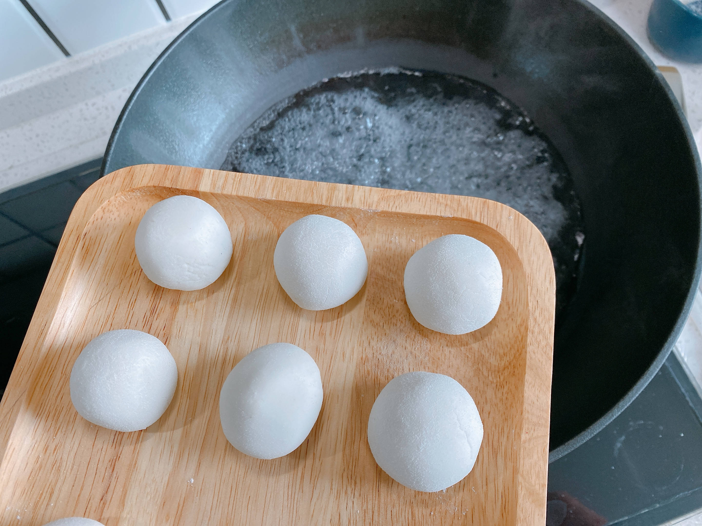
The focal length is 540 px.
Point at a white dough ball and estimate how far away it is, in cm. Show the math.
Pixel: (425, 431)
Edges: (406, 374), (445, 487)
Size in pixels = sqrt((445 - 406)**2 + (487 - 374)**2) = 120 px
Real size ~ 4.1 cm
Depth = focal length * real size / size in pixels = 540 * 4.1 / 120 = 18.4 cm
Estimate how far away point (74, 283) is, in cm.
21.5
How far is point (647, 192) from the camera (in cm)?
25.7
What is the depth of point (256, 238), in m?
0.22
